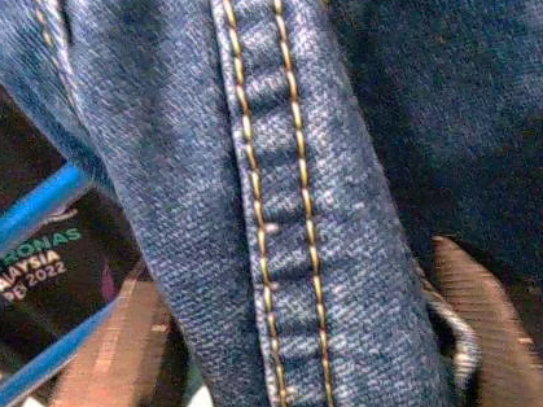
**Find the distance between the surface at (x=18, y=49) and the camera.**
80 mm.

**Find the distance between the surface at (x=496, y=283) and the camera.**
94 mm.

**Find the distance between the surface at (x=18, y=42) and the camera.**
79 mm.

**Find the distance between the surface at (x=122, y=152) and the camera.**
75 mm.

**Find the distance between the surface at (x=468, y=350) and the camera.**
80 mm.

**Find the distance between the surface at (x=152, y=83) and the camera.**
74 mm.

